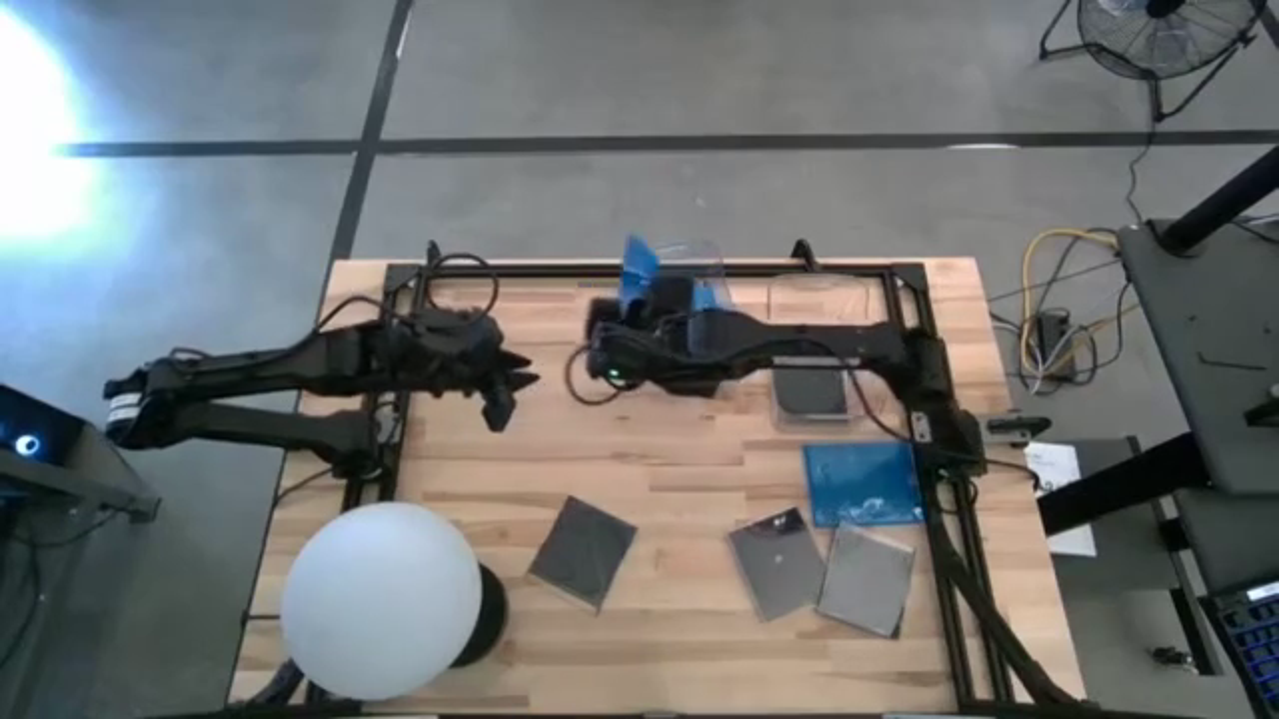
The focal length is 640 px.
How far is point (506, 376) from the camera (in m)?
0.818
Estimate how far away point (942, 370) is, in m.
0.703
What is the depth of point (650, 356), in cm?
69.6
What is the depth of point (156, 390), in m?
0.673
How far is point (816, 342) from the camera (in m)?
0.669
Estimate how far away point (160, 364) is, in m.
0.687
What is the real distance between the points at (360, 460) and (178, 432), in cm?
22.6
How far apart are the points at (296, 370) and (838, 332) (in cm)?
59.0
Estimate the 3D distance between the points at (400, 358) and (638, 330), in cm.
28.6
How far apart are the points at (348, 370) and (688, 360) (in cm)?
37.4
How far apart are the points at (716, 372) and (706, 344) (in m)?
0.031
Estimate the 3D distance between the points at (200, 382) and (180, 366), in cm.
3.1
